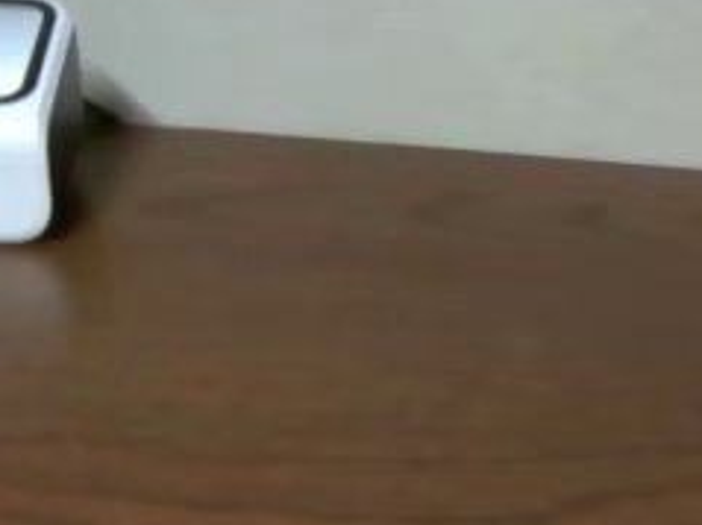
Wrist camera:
Depth comparison between the spot at (406, 277) and the spot at (397, 195): which is farther? The spot at (397, 195).
Could you estimate how far the spot at (163, 54) is from the camera in meters? Approx. 0.598 m.
What distance separates the spot at (621, 183) from the camera in meters? Approx. 0.580 m.
Find the depth of the spot at (494, 241). [meters] Approx. 0.511 m.
Which is closest to the camera between the spot at (39, 21) and the spot at (277, 406)? The spot at (277, 406).
Kindly provide the distance between the spot at (406, 277) and the spot at (397, 195). [meters] Approx. 0.092 m.
Straight-line distance, the spot at (494, 241) to the spot at (39, 21) in meters? Approx. 0.249 m.
